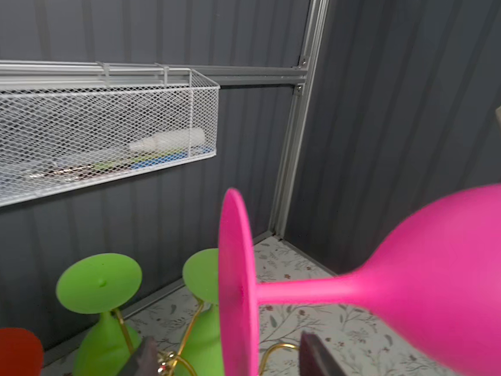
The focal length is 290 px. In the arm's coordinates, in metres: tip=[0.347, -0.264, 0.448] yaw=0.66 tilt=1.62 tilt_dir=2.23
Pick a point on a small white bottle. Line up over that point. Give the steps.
Small white bottle: at (182, 138)
Where the gripper would land: (225, 354)
Gap right in the picture ≈ -0.063 m
Gap up in the picture ≈ 0.390 m
Picture right, in the arm's axes = (cos(yaw), sin(yaw)) = (cos(0.66), sin(0.66)) = (0.790, 0.613)
Picture up, in the arm's axes = (-sin(yaw), cos(yaw)) = (-0.613, 0.790)
Move = gap right * picture right + gap up * picture up = -0.063 * (0.790, 0.613) + 0.390 * (-0.613, 0.790) = (-0.289, 0.269) m
Goal = tip + move = (0.347, -0.264) + (-0.289, 0.269) = (0.058, 0.005) m
Length of the move = sqrt((-0.289)^2 + 0.269^2) = 0.395 m
Lined up before moving (within 0.02 m)? 0.395 >= 0.02, so no
